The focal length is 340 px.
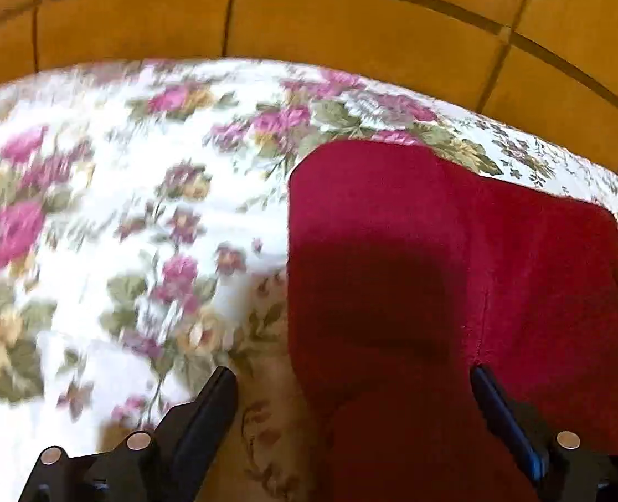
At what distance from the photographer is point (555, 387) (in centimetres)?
11.3

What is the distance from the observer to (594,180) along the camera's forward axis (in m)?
0.359

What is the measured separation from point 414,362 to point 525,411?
0.145 feet

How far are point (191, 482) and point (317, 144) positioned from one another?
0.809ft

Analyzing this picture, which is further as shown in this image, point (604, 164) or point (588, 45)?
point (604, 164)

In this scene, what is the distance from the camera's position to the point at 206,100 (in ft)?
0.963

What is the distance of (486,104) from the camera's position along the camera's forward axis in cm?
47.0

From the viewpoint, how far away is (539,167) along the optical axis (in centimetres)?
32.3

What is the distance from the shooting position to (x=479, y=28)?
386 millimetres

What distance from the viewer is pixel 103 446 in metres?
0.094

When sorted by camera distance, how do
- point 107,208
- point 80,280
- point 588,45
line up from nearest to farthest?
point 80,280, point 107,208, point 588,45

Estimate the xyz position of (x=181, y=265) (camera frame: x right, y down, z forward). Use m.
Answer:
(-0.063, 0.006, 0.160)

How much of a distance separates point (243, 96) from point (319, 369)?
0.281 meters

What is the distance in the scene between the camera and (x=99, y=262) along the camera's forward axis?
15.2cm

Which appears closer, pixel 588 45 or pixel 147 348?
pixel 147 348

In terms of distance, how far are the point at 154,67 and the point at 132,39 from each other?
14.3 cm

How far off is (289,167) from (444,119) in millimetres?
220

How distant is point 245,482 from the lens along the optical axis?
0.095m

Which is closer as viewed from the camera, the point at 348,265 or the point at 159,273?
the point at 348,265

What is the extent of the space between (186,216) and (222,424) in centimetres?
12.5

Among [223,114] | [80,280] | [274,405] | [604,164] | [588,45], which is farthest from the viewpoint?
[604,164]

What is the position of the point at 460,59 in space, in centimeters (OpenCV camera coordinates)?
(21.8, -30.0, 42.8)

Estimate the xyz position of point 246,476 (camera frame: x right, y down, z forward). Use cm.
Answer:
(-2.3, 7.4, 9.6)
